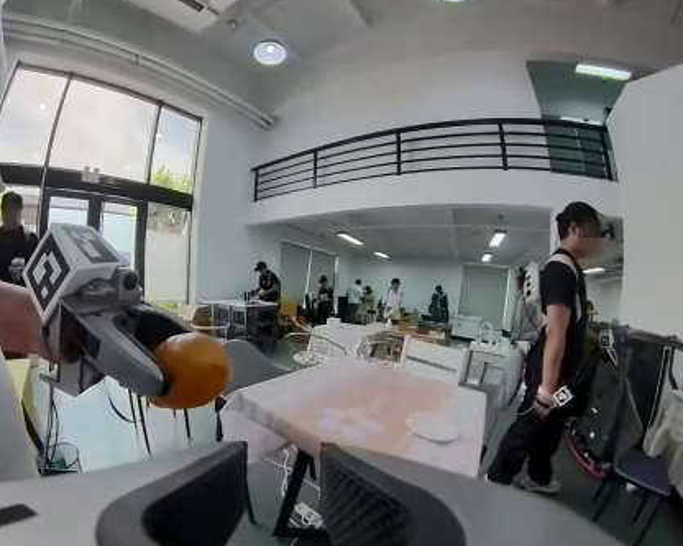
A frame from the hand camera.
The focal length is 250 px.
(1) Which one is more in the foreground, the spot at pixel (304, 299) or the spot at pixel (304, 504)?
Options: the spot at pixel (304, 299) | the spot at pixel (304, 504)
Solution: the spot at pixel (304, 504)
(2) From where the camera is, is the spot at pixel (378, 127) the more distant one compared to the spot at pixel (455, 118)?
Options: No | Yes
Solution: Yes
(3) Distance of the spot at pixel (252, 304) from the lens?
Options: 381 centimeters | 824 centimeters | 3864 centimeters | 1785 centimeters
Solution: 381 centimeters
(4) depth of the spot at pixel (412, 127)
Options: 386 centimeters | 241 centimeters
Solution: 386 centimeters
